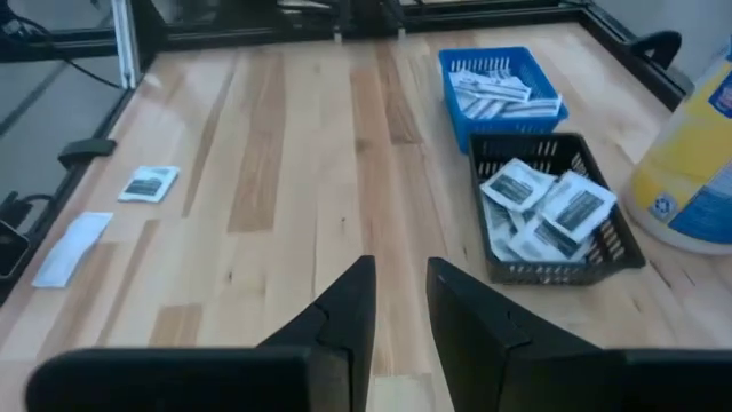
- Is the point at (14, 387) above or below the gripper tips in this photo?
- below
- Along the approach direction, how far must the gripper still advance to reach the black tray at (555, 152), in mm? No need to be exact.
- 269 mm
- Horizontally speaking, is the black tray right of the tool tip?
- yes
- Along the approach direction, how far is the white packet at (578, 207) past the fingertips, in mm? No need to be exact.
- 198 mm
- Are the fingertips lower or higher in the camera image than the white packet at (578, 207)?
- lower
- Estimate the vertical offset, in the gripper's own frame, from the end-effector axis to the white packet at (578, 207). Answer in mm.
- down: 53 mm
